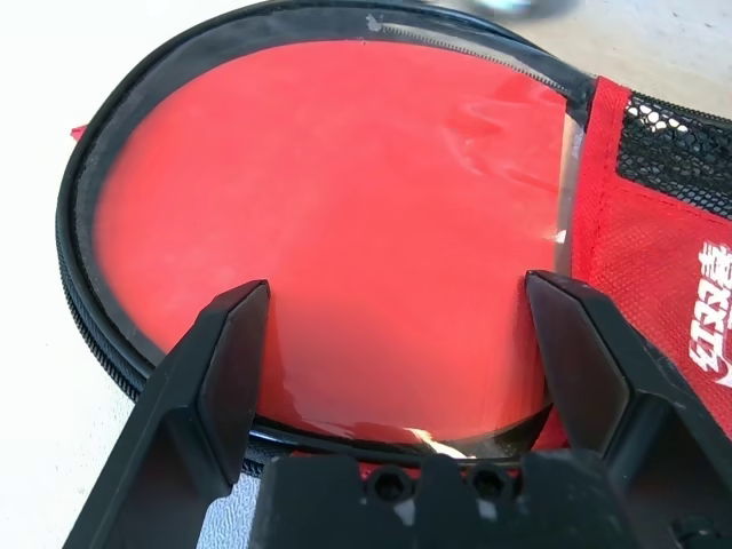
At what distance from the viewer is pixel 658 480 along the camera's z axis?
73 mm

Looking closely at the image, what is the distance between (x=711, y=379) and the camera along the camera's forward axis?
0.364ft

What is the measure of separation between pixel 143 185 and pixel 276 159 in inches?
1.74

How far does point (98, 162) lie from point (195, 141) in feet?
0.105

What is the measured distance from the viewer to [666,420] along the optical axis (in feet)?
0.237

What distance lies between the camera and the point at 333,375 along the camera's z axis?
116 millimetres

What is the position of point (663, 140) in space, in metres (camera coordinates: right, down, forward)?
(0.098, -0.045, 0.148)

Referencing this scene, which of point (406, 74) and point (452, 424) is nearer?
point (452, 424)

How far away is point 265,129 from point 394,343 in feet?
0.299

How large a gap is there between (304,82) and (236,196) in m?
0.058

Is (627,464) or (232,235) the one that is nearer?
(627,464)

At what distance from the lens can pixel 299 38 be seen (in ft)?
0.606

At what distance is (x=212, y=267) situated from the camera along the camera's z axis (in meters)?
0.132

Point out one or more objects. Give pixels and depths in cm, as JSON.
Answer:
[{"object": "round red rubber-faced ping-pong paddle", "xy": [343, 229], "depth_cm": 13.8}]

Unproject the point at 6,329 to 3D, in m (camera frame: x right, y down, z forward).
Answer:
(-0.107, 0.016, 0.133)

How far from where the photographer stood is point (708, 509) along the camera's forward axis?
0.064m

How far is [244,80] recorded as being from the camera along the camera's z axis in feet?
0.566
